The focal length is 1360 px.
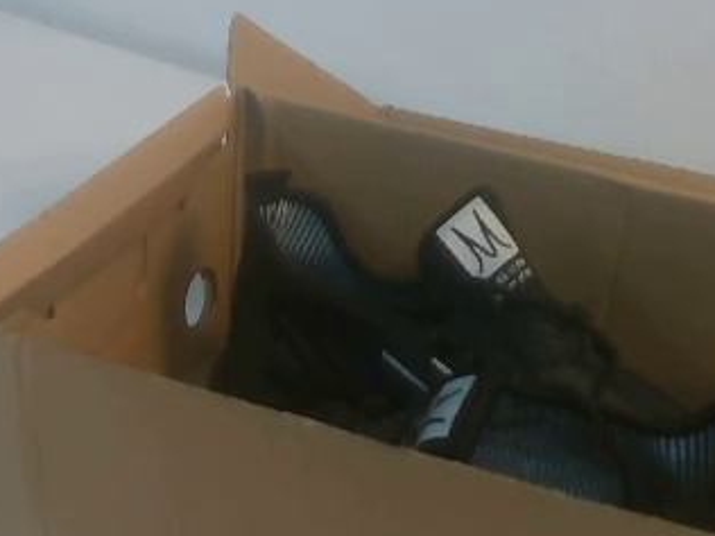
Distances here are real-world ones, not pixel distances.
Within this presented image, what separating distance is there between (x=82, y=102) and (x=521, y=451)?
21.97 inches

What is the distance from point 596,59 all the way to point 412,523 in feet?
1.504

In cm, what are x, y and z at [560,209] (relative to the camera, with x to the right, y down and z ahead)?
(8.4, -2.5, 56.3)

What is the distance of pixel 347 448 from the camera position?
1.272 feet

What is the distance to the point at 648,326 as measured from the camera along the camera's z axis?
567 mm

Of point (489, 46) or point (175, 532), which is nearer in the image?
point (175, 532)

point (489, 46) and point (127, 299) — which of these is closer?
point (127, 299)

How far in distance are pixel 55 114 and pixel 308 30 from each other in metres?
0.170

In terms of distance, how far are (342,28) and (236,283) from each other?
1.118ft

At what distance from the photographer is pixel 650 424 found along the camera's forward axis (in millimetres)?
428

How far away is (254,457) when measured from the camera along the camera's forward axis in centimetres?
40.8

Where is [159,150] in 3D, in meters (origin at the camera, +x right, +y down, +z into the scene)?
(-0.079, -0.047, 0.557)

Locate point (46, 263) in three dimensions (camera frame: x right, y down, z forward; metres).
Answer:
(-0.107, -0.001, 0.482)

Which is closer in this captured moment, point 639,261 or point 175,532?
point 175,532

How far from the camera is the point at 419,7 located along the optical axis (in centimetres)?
83.8

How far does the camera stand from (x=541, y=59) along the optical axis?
2.651ft

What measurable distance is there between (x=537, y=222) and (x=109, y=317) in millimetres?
179

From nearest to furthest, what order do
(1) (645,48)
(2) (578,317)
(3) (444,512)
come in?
(3) (444,512) → (2) (578,317) → (1) (645,48)

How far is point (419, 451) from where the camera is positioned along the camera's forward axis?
40.8 centimetres

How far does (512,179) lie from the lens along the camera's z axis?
56.7 cm

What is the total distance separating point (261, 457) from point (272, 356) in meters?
0.153

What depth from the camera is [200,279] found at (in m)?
0.593

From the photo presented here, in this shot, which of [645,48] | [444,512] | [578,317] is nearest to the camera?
[444,512]
